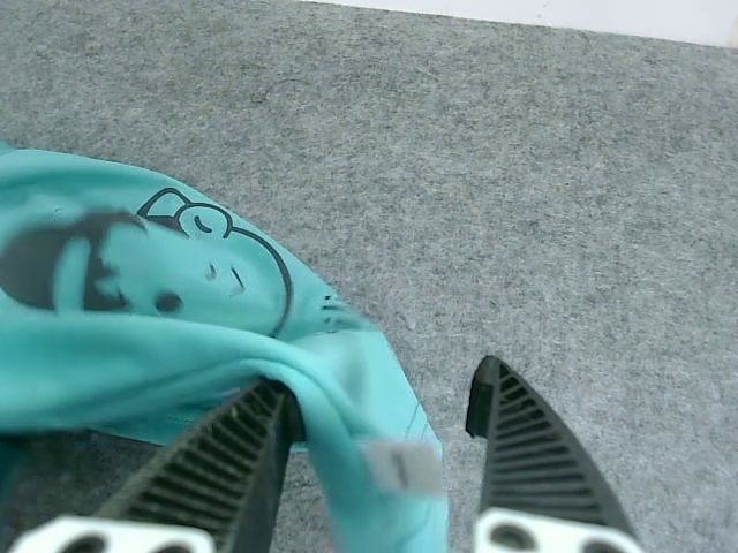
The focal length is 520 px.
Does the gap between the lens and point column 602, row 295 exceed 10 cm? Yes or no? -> Yes
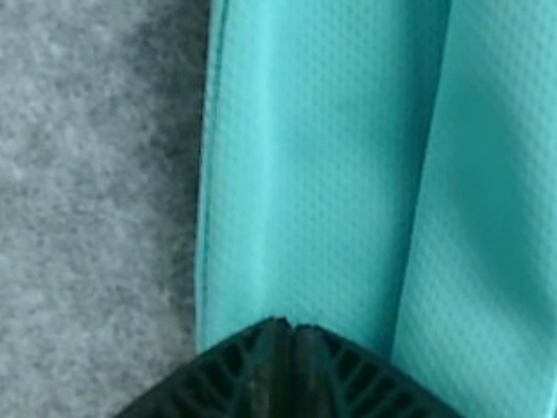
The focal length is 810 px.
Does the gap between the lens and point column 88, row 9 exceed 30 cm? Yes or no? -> No
